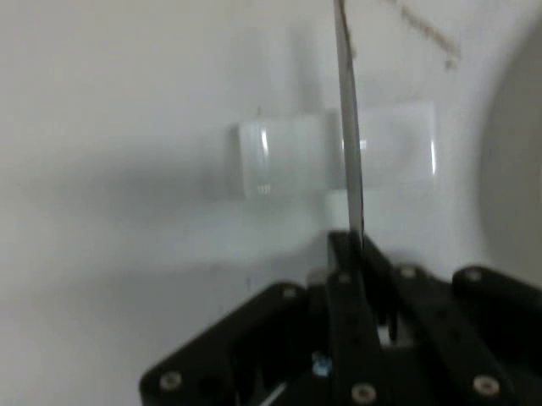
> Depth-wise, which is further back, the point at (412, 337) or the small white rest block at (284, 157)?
small white rest block at (284, 157)
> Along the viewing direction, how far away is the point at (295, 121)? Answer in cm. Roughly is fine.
18
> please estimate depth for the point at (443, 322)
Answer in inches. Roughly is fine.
4
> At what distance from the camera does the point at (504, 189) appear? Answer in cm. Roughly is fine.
19
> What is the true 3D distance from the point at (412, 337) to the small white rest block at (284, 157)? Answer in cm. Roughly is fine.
8
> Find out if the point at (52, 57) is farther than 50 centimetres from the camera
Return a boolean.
False
